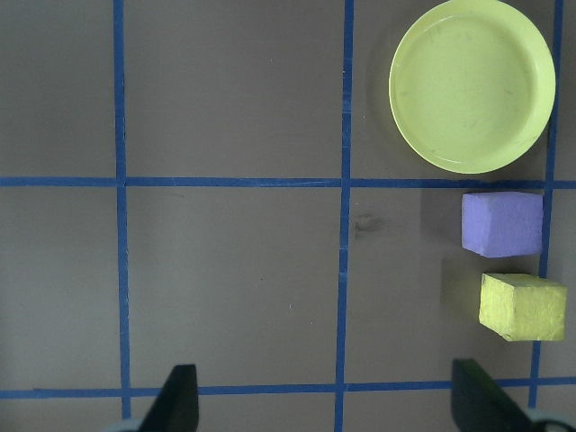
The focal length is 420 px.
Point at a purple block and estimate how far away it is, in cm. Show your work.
Location: (500, 220)
Endpoints: (502, 192), (502, 256)
Size in pixels = 256 - 192 = 64 px
Real size ≈ 6.6 cm
Distance = focal length · real size / size in pixels = 420 · 6.6 / 64 = 43.3 cm
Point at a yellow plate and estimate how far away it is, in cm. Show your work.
Location: (472, 81)
Endpoints: (389, 86), (554, 86)
Size in pixels = 554 - 389 = 165 px
Real size ≈ 18.2 cm
Distance = focal length · real size / size in pixels = 420 · 18.2 / 165 = 46.3 cm
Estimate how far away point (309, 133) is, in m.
0.454
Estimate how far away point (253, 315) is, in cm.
47.1
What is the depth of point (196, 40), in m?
0.436
